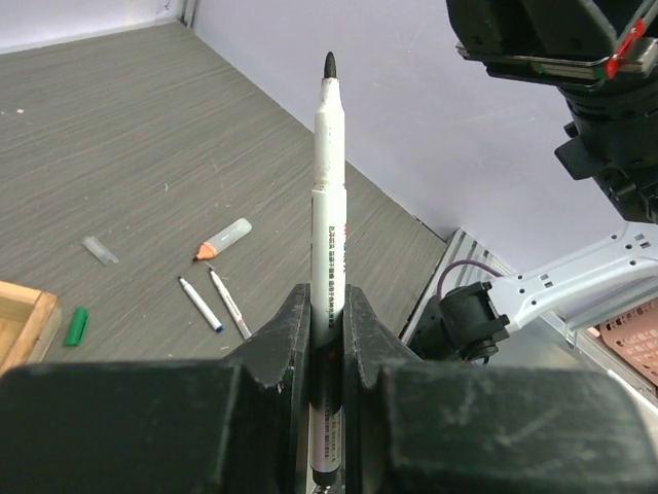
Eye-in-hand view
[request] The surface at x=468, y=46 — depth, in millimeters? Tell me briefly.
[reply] About 168 millimeters from the camera.
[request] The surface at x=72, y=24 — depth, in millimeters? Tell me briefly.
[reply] About 658 millimeters from the camera.
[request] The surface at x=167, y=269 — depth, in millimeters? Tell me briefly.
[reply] About 500 millimeters from the camera.
